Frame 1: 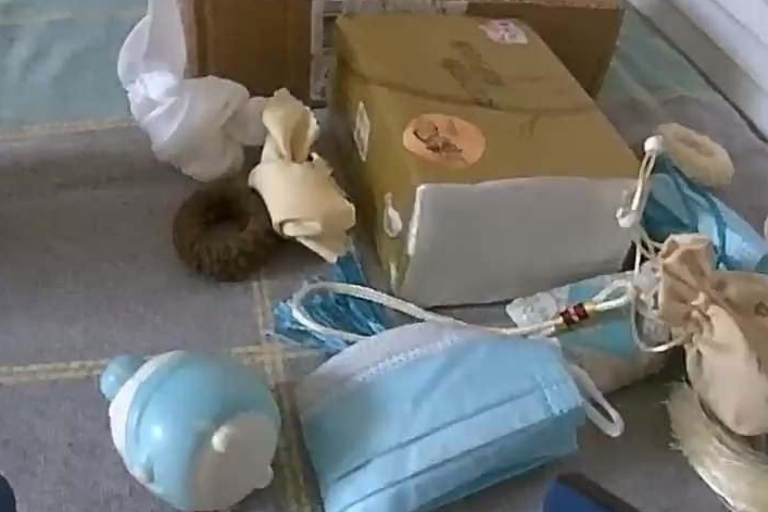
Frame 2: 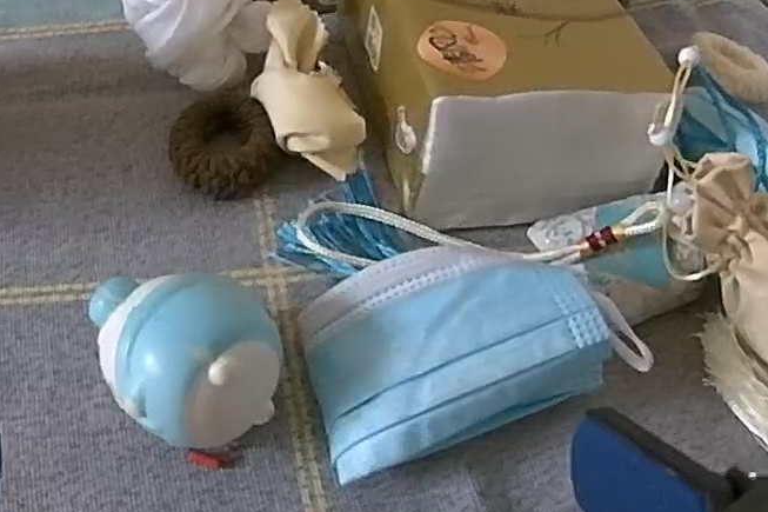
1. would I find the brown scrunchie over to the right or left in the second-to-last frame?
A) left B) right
A) left
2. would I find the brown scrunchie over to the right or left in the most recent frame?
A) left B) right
A) left
